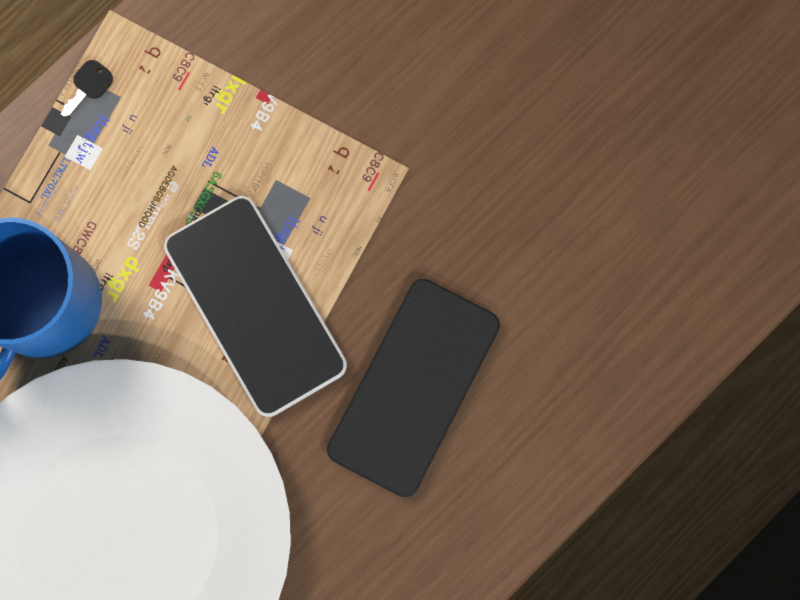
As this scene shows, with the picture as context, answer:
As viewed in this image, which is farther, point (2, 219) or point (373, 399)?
point (373, 399)

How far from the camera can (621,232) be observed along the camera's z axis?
1.03 meters

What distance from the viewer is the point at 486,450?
3.312ft

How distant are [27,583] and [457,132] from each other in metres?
0.45

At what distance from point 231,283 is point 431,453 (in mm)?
189

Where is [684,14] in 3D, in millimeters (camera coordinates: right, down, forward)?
(215, -215, 1057)

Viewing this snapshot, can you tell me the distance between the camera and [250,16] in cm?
105.2

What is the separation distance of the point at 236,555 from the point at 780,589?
703 millimetres

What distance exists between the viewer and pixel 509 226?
1032 millimetres

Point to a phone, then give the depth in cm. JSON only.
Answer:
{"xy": [413, 388], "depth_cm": 100.7}

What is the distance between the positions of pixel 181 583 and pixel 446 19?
45.7 centimetres

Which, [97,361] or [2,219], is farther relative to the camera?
[97,361]

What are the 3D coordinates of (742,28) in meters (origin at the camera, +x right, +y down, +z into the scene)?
(0.258, -0.205, 1.056)

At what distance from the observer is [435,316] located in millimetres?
1014

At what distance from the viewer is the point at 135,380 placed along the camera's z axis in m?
0.99

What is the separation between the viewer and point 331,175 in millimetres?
1034

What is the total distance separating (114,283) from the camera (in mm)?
1021
